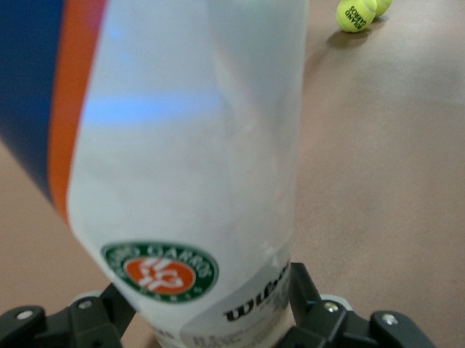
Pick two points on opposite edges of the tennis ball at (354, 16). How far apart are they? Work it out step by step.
True span ≈ 6.8 cm
Edge pixels: (336, 16), (374, 16)
Span in the image = 374 − 336 = 38 px
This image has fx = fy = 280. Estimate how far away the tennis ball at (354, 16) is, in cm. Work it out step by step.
Distance = focal length × true span ÷ span in the image = 280 × 6.8 ÷ 38 = 50.1 cm
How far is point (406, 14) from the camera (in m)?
0.60
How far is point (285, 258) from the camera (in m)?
0.10
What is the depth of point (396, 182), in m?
0.24
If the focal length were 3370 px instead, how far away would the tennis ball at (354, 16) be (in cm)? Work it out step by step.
Distance = focal length × true span ÷ span in the image = 3370 × 6.8 ÷ 38 = 603.1 cm
